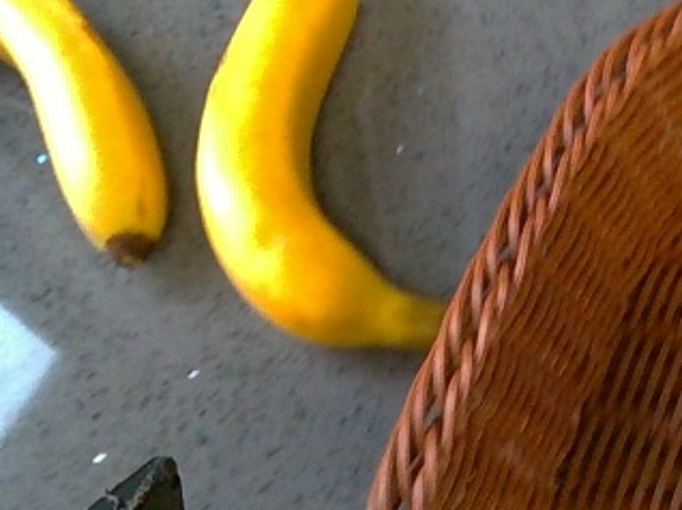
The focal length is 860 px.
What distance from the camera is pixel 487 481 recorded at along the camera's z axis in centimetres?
22.2

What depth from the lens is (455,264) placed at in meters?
0.301

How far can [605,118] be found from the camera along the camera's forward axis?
0.247 metres

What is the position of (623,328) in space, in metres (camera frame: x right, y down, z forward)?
(0.092, 0.024, 0.269)

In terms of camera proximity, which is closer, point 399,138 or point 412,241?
point 412,241

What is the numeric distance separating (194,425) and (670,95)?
18.8cm

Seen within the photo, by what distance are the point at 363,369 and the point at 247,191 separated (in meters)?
0.070

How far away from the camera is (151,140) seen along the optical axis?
0.326 m

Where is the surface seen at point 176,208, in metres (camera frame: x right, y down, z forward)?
(-0.060, -0.017, 0.331)

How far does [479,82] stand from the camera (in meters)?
0.344

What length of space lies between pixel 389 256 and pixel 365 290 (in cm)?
3.5

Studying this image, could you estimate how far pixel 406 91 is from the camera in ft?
1.139

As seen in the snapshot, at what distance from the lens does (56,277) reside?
1.060 ft

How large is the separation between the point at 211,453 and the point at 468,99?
0.167m

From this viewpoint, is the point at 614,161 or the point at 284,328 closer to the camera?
the point at 614,161

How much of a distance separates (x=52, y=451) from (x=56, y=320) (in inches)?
1.90

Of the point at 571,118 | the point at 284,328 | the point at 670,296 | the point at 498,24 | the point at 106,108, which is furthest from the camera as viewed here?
the point at 498,24

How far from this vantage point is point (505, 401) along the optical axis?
229mm

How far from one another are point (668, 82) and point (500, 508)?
0.144 meters

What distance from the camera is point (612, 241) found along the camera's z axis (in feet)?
0.866

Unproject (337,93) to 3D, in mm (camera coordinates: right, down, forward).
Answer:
(0, -65, 351)

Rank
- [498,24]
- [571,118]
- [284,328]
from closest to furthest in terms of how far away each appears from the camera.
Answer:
[571,118]
[284,328]
[498,24]
